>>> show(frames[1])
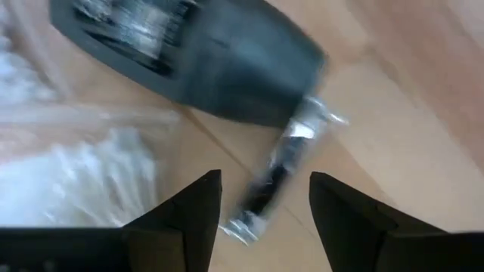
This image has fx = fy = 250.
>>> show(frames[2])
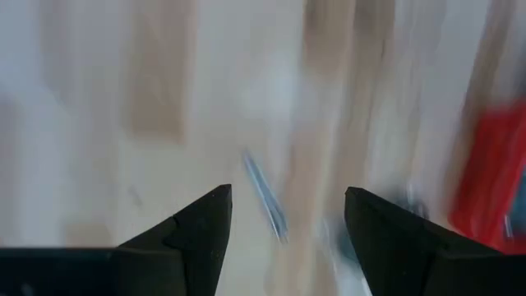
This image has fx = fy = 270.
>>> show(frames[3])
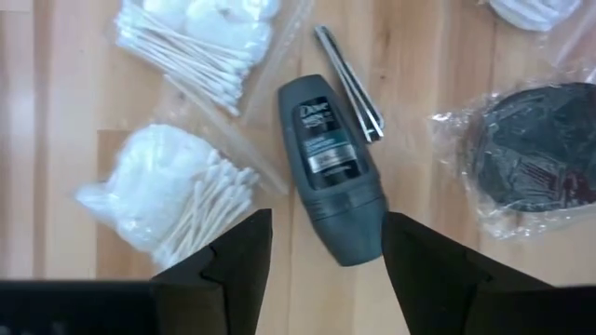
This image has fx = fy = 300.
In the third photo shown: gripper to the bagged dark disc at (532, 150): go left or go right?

right

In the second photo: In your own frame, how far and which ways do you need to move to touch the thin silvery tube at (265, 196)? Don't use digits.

left zero inches, down three inches, forward five inches

